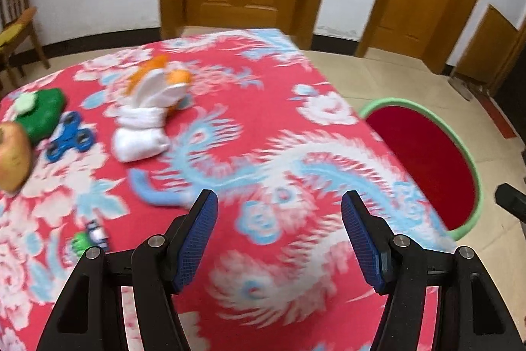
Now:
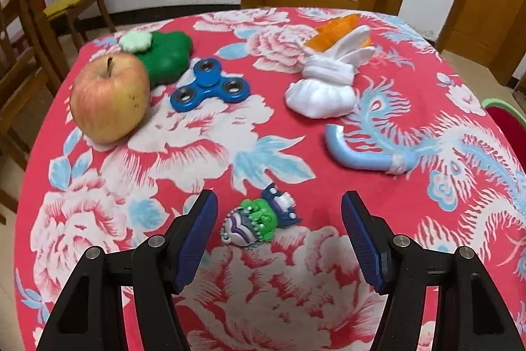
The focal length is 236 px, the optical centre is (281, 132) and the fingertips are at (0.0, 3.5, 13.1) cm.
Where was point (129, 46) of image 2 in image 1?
[19, 109]
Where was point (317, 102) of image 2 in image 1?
[123, 148]
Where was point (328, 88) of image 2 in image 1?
[132, 134]
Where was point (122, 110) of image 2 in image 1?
[10, 168]
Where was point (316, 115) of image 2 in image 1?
[128, 159]
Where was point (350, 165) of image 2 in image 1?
[150, 202]
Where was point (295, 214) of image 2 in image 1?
[107, 244]
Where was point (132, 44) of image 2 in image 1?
[21, 107]
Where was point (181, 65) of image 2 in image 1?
[52, 122]
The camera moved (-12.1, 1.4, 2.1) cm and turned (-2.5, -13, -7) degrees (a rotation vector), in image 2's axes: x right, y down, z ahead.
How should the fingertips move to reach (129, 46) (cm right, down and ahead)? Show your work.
Match in image 1: (19, 109)
Lens distortion: too large to triangulate
Depth by eye ≈ 19.3 cm
Right of the camera ≈ -15.7 cm
Down from the camera ≈ -8.8 cm
From the fingertips = (right, down, depth) - fingertips = (-15.7, -8.8, 19.3) - (0.0, 3.5, 13.1) = (-15.7, -12.3, 6.2) cm
Between the fingers? no
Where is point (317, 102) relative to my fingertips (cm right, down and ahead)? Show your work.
Match in image 1: (123, 148)
Lens distortion: too large to triangulate
Depth by eye ≈ 17.5 cm
Right of the camera = (x - centre x) · depth / focal length = (317 - 281) · 17.5 / 236 = 2.7 cm
Down from the camera = (y - centre y) · depth / focal length = (102 - 132) · 17.5 / 236 = -2.2 cm
From the fingertips = (right, down, depth) - fingertips = (2.7, -2.2, 17.5) - (0.0, 3.5, 13.1) = (2.7, -5.7, 4.4) cm
Between the fingers? no
